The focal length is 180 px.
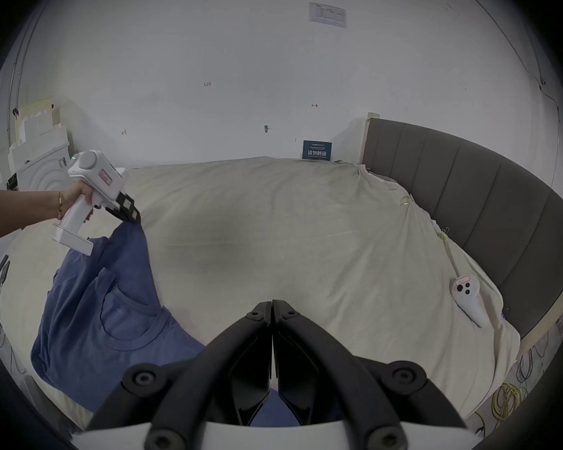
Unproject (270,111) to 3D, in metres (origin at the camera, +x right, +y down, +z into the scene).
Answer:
(-0.058, -0.634, 0.898)

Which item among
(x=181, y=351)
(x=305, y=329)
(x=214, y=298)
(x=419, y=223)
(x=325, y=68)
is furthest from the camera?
(x=325, y=68)

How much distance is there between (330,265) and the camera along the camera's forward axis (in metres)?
0.341

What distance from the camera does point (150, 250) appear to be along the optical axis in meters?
0.340

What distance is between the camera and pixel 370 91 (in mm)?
835

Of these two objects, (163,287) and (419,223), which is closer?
(163,287)

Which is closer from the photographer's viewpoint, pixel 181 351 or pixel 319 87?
pixel 181 351

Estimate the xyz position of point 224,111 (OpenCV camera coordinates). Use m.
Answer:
(-0.318, -0.638, 0.873)

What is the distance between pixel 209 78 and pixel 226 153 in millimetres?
468

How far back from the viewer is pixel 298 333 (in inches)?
2.76

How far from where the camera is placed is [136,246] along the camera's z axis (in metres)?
0.326

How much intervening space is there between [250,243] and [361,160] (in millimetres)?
991

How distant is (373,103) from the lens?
87.6cm

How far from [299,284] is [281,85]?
100.6cm

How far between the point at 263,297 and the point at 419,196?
2.044 feet

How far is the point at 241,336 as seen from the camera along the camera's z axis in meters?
0.067

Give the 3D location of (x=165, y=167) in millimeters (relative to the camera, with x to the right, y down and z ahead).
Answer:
(-661, -332, 878)

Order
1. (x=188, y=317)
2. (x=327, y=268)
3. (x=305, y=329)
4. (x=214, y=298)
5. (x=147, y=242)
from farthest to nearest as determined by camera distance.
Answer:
1. (x=147, y=242)
2. (x=327, y=268)
3. (x=214, y=298)
4. (x=188, y=317)
5. (x=305, y=329)

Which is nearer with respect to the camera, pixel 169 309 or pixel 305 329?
pixel 305 329

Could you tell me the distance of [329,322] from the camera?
250 millimetres

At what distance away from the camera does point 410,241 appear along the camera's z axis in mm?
390

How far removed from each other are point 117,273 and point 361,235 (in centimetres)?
55.1

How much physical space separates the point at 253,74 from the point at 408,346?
120.5 centimetres
